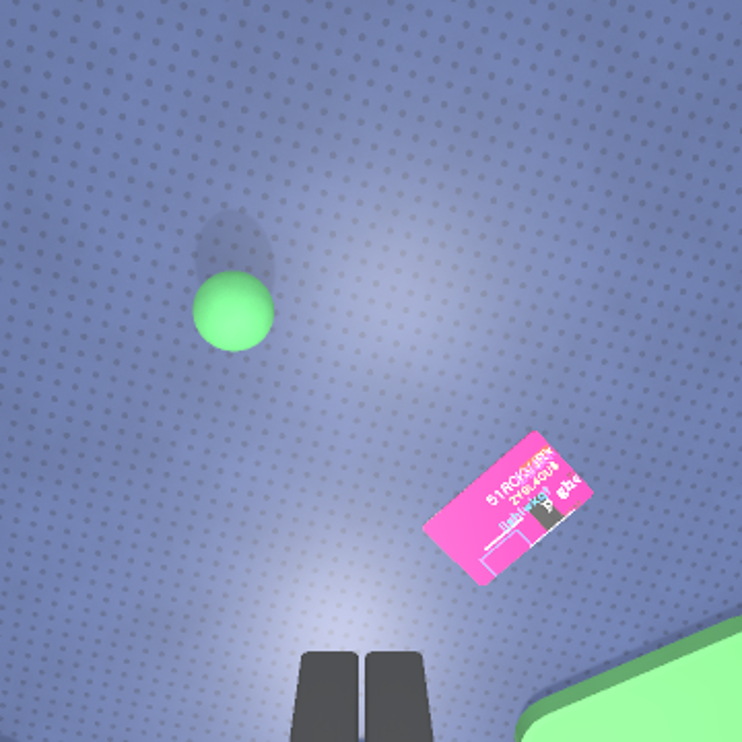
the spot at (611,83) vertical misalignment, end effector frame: 0.130 metres up
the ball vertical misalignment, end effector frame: 0.023 metres up
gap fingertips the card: 0.310 metres
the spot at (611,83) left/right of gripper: Right
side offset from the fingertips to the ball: 0.060 metres left
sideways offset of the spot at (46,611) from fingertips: 0.184 metres left
